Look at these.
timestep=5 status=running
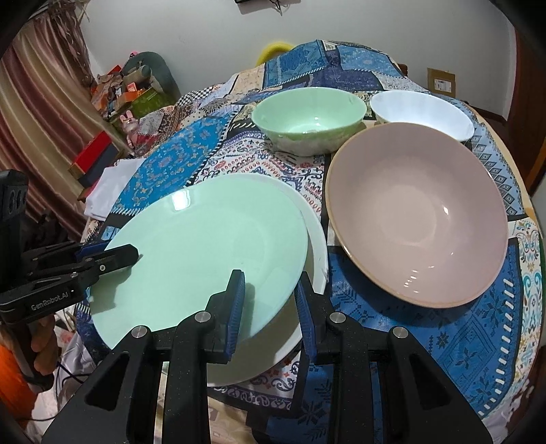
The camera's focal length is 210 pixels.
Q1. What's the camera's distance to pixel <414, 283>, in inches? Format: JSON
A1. {"value_in": 4.6}

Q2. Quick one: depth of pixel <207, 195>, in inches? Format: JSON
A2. {"value_in": 7.3}

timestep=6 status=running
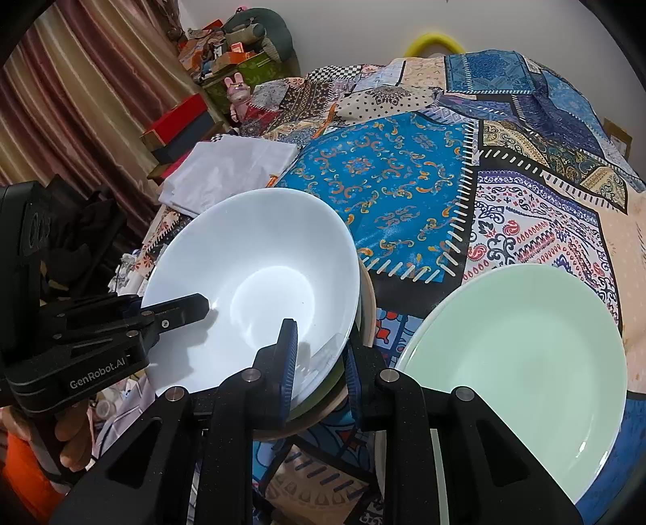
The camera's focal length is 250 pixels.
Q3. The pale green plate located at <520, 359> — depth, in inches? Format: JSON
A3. {"value_in": 4.3}

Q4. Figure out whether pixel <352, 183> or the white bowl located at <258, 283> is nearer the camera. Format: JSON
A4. {"value": "white bowl located at <258, 283>"}

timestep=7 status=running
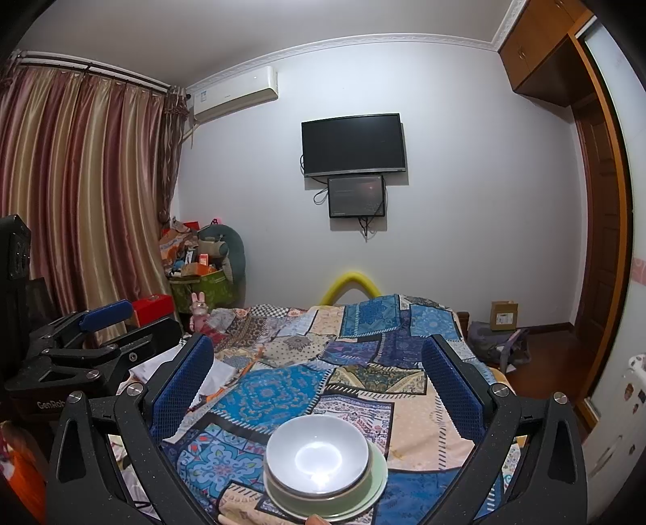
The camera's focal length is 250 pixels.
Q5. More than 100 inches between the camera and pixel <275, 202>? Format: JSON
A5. {"value": false}

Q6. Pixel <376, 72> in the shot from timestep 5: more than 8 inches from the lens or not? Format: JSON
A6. {"value": true}

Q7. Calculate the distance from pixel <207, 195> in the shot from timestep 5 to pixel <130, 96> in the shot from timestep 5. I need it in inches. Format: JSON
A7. {"value_in": 63.6}

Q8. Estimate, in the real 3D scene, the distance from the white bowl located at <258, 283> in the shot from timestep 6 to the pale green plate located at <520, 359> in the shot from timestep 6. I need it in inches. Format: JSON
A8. {"value_in": 7.1}

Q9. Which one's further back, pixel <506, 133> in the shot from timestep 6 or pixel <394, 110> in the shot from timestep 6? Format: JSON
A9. {"value": "pixel <394, 110> in the shot from timestep 6"}

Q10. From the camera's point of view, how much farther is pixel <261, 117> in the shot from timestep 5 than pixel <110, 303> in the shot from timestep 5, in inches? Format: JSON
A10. {"value_in": 5.0}

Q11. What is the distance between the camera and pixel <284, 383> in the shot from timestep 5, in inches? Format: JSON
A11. {"value_in": 4.3}

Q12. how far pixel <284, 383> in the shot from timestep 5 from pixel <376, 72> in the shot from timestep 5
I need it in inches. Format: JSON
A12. {"value_in": 26.9}

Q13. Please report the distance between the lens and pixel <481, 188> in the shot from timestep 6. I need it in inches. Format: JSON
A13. {"value_in": 7.5}

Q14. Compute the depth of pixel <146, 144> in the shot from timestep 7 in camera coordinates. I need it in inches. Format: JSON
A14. {"value_in": 63.6}

